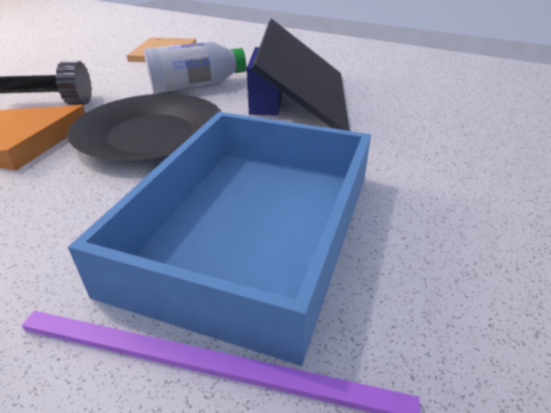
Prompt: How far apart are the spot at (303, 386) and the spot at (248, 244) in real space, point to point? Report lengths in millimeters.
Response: about 107 millimetres

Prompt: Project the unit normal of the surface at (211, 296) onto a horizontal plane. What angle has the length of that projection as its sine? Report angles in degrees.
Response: about 90°

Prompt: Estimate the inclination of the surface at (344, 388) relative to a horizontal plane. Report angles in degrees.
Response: about 0°

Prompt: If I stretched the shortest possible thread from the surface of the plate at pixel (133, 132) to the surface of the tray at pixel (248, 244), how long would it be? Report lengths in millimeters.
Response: about 11 millimetres

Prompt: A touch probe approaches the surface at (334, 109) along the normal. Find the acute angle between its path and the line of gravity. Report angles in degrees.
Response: about 36°

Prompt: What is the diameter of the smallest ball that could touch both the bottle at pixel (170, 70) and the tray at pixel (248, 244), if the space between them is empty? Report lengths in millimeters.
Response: about 153 millimetres

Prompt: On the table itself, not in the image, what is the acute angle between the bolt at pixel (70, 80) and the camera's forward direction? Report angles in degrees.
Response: about 87°

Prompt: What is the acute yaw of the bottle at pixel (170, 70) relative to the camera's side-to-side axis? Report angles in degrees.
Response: about 20°

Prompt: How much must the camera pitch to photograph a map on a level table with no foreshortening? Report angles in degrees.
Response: about 53°

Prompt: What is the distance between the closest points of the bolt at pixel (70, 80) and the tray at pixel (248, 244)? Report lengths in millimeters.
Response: about 195 millimetres

